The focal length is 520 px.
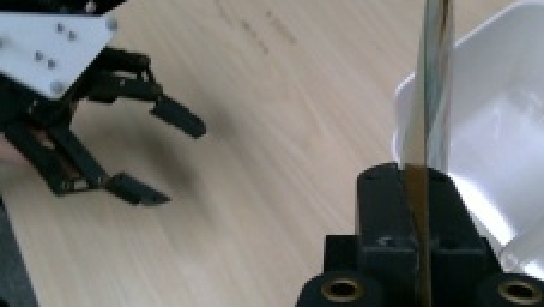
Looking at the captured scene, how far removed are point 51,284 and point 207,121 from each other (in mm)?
178

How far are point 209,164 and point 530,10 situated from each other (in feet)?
0.891

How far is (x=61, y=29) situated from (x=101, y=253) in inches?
7.53

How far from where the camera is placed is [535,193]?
35.3 cm

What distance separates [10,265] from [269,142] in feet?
3.282

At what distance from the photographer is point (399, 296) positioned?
0.078m

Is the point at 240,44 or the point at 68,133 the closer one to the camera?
the point at 68,133

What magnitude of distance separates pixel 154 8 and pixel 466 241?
0.520 meters

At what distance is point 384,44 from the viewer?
45.1 centimetres

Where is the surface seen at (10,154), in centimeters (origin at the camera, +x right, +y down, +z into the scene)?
(-17.7, 0.1, 38.5)

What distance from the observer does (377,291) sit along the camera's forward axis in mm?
69

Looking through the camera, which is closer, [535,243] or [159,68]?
[535,243]

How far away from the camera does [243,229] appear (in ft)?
1.337

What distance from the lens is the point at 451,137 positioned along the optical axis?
1.284ft

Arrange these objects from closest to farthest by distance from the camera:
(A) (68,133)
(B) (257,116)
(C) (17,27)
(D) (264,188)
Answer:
1. (C) (17,27)
2. (A) (68,133)
3. (D) (264,188)
4. (B) (257,116)

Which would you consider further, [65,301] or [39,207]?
[39,207]

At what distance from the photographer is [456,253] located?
0.076m

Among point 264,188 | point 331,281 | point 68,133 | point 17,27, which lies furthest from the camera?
point 264,188

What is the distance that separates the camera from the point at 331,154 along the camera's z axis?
415 mm

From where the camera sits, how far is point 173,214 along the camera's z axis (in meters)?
0.431

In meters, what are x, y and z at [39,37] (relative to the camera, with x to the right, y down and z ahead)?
(-0.127, -0.064, 0.309)

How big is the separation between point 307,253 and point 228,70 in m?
0.192

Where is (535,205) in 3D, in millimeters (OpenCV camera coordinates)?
(189, 37, 350)
